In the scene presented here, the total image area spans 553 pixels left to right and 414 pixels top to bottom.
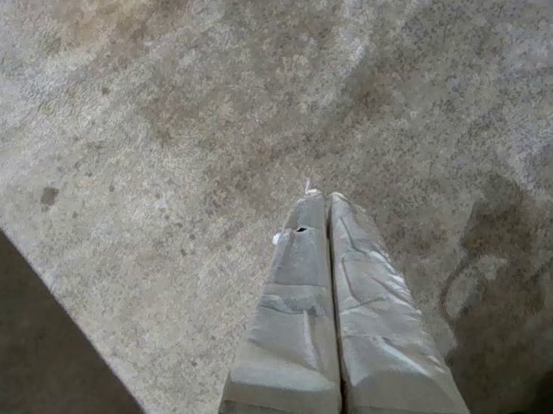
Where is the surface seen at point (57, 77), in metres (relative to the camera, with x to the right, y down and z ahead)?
(-0.255, -0.150, 0.580)

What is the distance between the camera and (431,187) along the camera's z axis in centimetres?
55.9

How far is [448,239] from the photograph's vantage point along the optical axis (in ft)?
1.829

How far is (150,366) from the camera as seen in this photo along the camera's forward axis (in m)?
0.569

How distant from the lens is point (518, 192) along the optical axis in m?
0.555

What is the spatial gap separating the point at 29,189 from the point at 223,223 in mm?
233

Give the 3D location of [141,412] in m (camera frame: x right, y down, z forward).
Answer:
(-0.160, 0.244, 0.568)

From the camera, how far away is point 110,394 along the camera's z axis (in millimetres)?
570

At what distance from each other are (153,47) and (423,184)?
13.63 inches

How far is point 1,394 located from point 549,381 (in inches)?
25.37

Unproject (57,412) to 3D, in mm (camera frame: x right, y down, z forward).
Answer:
(-262, 246, 573)

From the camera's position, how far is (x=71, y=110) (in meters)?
0.579

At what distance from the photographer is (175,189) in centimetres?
57.2

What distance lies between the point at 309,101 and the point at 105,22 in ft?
0.831

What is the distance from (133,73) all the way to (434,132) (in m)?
0.350

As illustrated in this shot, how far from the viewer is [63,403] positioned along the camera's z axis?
0.572 metres

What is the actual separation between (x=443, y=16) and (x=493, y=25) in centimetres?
5.7

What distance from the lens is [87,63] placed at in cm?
57.9
